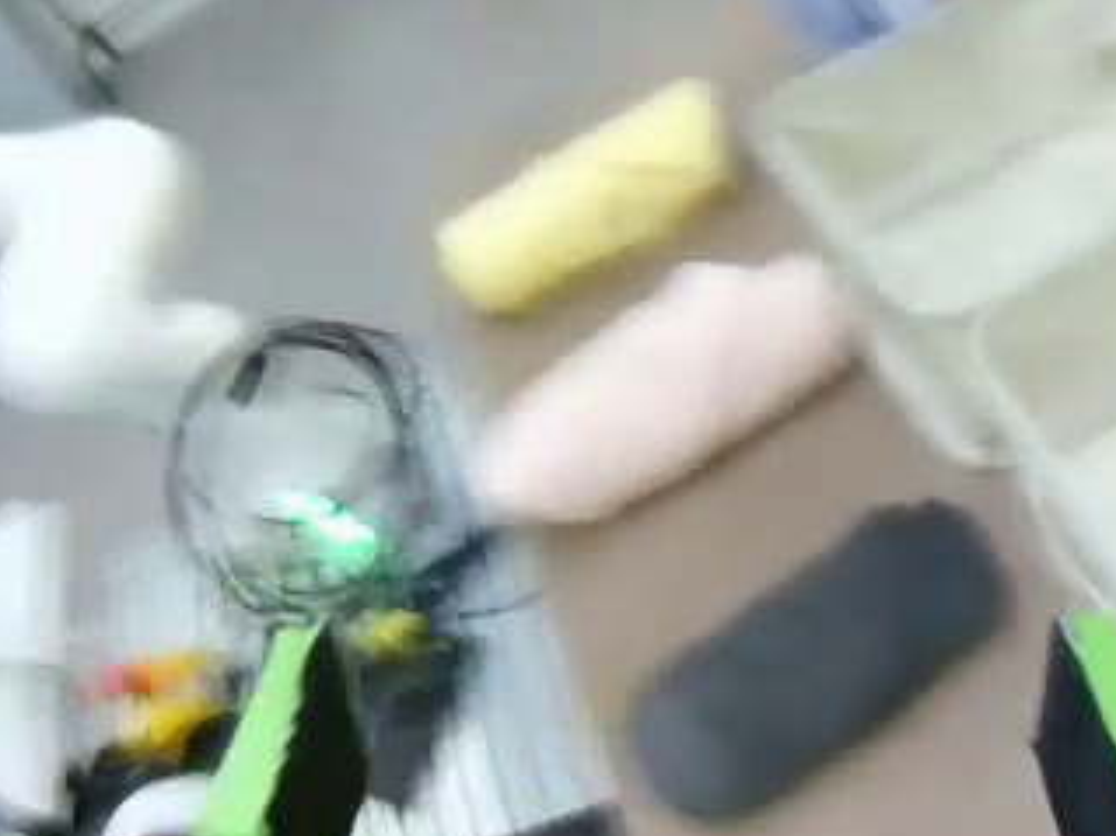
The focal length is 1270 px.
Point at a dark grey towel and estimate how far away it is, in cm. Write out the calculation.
Pixel: (816, 655)
Edges: (648, 789), (988, 537)
Apparent size = √((988 − 648)² + (789 − 537)²) = 423 px
True size ≈ 21.0 cm
Distance from the camera = focal length × true size ÷ apparent size = 1270 × 21.0 ÷ 423 = 63.0 cm
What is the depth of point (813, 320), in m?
0.746
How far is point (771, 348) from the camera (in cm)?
74.4
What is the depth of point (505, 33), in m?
3.146
